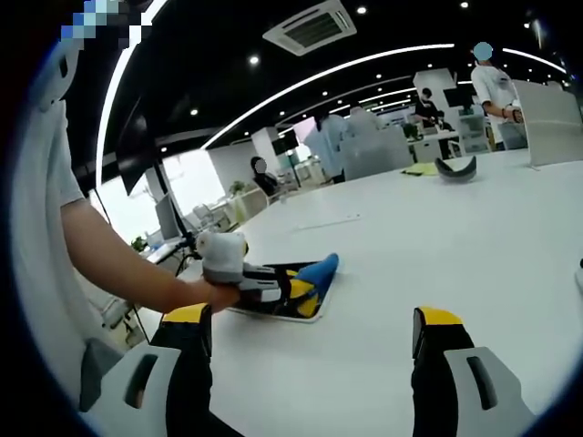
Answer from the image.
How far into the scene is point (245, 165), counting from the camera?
594 cm.
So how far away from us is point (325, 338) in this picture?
23 cm.
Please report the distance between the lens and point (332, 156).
218 cm.
